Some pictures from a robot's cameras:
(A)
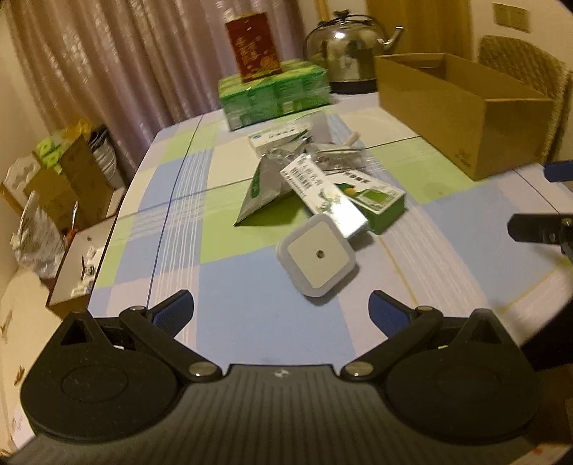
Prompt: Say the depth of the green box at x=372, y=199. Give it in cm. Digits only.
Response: 29.2

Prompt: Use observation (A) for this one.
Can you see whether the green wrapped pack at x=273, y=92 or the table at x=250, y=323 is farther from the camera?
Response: green wrapped pack

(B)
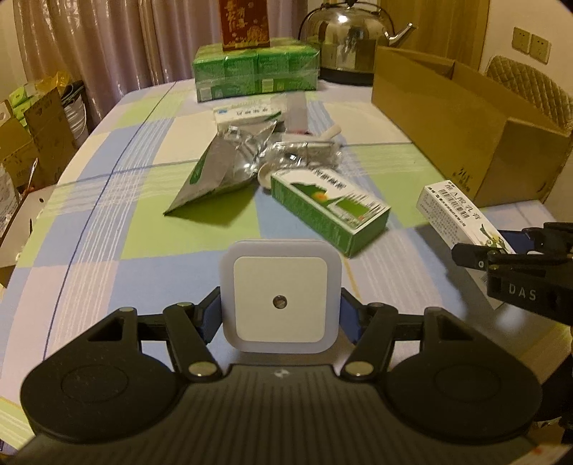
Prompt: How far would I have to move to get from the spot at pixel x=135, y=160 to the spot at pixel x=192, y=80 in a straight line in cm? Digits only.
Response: 40.7

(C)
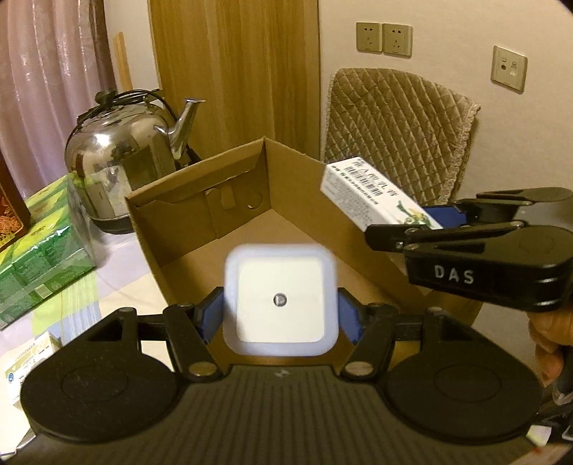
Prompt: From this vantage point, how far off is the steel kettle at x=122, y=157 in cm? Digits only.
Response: 37.5

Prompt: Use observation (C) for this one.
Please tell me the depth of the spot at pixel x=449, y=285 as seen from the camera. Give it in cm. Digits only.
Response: 9.7

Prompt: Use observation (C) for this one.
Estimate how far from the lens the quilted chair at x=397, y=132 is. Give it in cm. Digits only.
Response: 58.7

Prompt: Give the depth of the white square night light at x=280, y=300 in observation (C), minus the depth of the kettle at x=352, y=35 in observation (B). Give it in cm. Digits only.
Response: -36.7

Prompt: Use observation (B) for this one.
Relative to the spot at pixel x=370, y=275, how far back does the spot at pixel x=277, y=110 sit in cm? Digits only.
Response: 18.2

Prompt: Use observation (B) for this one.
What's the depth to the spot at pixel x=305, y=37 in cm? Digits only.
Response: 56.1

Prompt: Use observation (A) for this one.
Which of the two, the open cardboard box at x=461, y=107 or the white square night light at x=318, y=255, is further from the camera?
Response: open cardboard box

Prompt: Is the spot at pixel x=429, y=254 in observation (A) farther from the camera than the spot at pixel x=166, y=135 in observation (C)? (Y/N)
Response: N

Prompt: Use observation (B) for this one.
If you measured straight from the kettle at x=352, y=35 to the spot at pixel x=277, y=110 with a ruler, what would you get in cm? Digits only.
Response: 33.5

